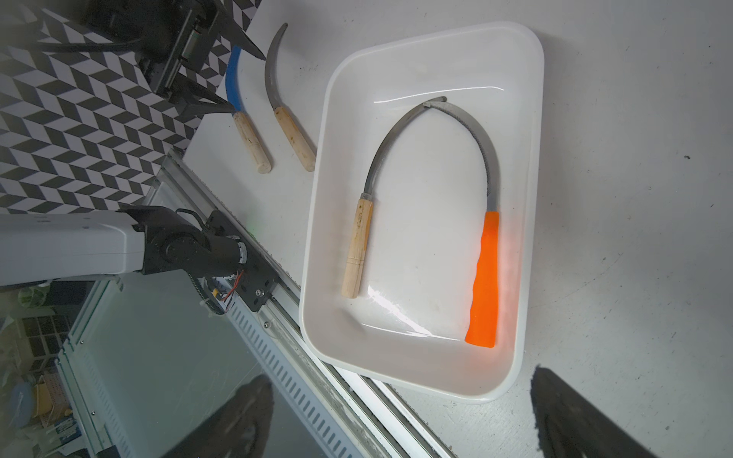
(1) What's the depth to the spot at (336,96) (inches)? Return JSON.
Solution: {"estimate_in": 12.9}
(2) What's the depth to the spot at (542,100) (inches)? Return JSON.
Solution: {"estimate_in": 9.5}
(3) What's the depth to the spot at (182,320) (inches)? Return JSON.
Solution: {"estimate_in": 18.0}
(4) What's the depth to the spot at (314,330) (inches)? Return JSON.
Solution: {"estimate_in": 11.7}
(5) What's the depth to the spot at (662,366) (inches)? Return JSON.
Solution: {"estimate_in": 9.3}
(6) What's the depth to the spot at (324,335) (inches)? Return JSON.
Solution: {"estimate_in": 11.9}
